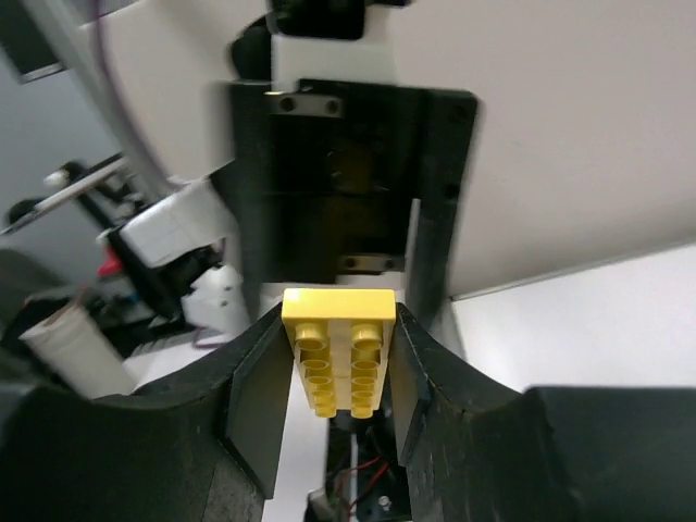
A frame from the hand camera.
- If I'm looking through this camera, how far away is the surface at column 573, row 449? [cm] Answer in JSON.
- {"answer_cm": 3.1}
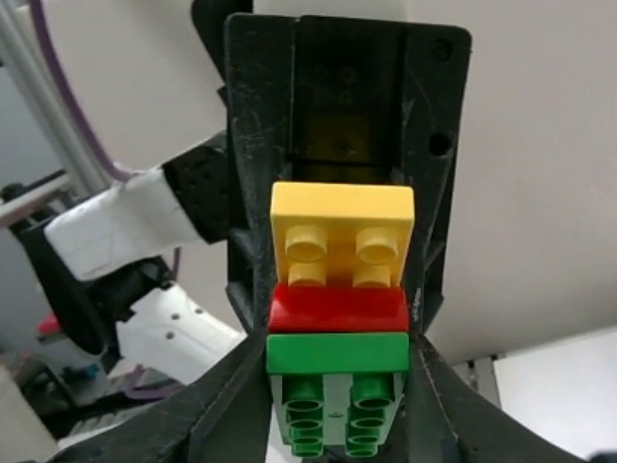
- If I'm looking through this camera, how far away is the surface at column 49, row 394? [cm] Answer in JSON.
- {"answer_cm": 257.0}
